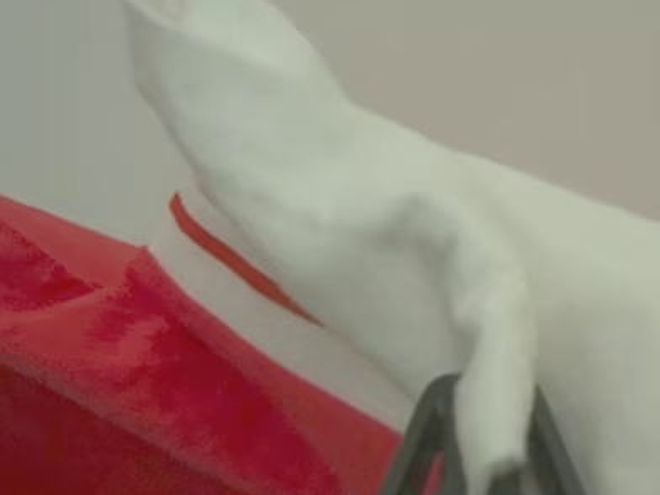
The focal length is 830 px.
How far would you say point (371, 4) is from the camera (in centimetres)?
41.1

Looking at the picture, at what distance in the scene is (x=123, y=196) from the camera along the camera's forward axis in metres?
0.497

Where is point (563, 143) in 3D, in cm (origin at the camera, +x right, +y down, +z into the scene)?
(10.9, -5.0, 38.0)

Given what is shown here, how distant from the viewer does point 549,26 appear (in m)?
0.374

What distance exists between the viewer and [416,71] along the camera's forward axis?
40.6cm

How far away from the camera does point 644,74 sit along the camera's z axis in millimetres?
359

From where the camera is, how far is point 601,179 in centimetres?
37.4

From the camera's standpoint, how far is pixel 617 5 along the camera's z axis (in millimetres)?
360

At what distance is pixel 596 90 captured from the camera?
37.0 centimetres

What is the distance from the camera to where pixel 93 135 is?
0.497 meters
